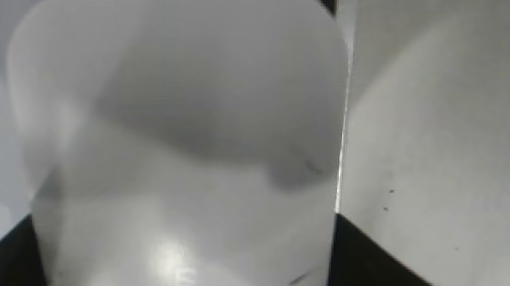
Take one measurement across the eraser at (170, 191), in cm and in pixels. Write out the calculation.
Real size: about 5.7 cm
Endpoints: (39, 191), (335, 191)
Size in pixels = 335 - 39 = 296 px
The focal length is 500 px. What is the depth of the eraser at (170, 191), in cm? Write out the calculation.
Distance from the camera = focal length * real size / size in pixels = 500 * 5.7 / 296 = 9.6 cm
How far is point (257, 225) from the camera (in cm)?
9.9
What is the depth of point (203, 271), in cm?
10.3
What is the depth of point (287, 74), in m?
0.088
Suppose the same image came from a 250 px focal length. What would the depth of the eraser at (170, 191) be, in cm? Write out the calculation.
Distance from the camera = focal length * real size / size in pixels = 250 * 5.7 / 296 = 4.8 cm
